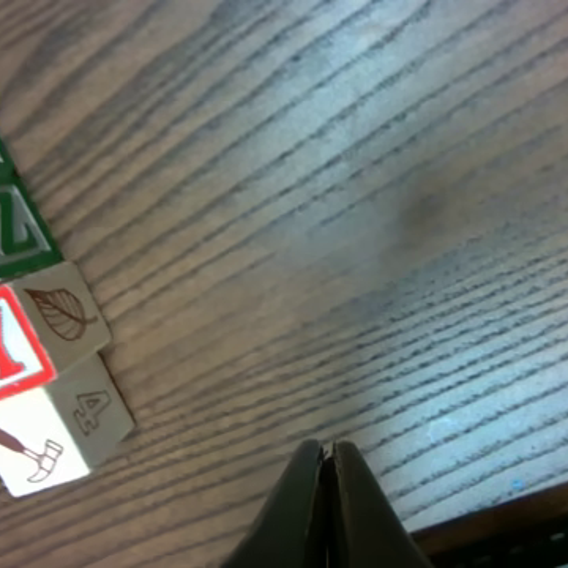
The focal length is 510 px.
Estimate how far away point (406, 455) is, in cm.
16.9
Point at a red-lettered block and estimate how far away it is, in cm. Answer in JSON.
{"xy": [26, 328], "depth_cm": 14.1}
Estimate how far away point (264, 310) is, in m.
0.163
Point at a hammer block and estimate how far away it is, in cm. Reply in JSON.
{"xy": [54, 428], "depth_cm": 14.7}
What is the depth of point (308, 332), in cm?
16.3
